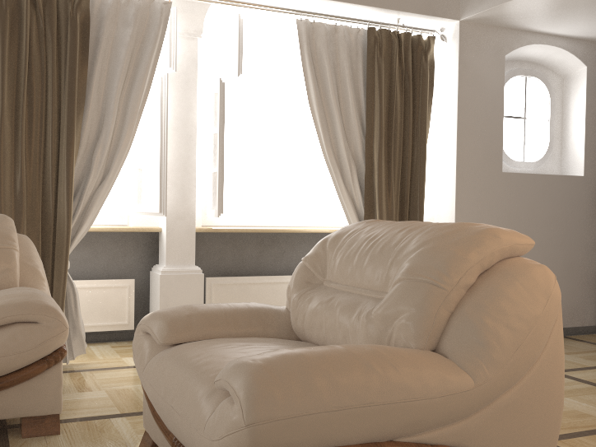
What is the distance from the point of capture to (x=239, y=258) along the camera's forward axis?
5492 mm

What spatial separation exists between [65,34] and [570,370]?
11.7 ft

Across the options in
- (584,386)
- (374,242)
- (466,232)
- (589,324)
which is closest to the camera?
(466,232)

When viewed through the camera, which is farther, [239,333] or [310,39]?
[310,39]

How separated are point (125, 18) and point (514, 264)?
3.13 metres

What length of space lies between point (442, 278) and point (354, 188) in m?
3.01

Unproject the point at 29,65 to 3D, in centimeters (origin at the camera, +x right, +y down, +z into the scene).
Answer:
(-150, -88, 414)

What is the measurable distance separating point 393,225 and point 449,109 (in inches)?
115

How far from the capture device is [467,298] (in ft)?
6.83

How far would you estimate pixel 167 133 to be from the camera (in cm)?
469

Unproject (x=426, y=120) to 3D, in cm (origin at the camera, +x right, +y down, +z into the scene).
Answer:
(91, -73, 515)

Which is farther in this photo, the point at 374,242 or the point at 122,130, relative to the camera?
the point at 122,130

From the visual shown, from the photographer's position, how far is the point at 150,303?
510cm

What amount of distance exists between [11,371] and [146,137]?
2580mm

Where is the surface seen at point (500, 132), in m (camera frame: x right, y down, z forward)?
(1.49, -0.67, 5.32)

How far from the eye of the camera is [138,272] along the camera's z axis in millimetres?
5193

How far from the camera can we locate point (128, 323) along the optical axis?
5055 millimetres

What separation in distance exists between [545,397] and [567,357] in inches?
114

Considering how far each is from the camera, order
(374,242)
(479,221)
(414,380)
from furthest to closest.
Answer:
(479,221), (374,242), (414,380)

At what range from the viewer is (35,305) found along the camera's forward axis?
2.96 meters

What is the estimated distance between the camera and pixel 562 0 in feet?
15.1

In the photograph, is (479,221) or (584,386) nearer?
(584,386)

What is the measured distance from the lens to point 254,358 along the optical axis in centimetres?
184
